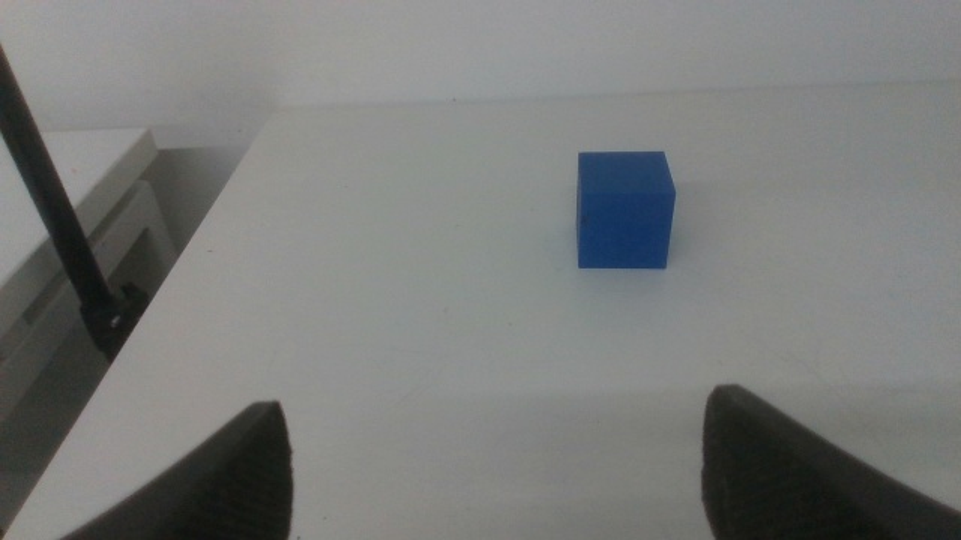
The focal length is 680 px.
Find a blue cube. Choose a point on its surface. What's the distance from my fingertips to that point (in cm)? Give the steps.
Where the fingertips would meet: pixel (502, 447), depth ≈ 11.9 cm
Blue cube: pixel (625, 185), depth ≈ 35.5 cm
Ahead = object depth - fingertip depth = 35.5 - 11.9 = 23.6 cm
Right of the fingertips ≈ 7.2 cm
Down from the fingertips ≈ -7.6 cm
Total distance = √(ahead² + right² + down²) = √(23.6² + 7.2² + (-7.6)²) = 25.8 cm
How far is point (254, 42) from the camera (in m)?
0.575
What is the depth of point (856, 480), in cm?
8.3
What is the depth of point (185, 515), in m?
0.083
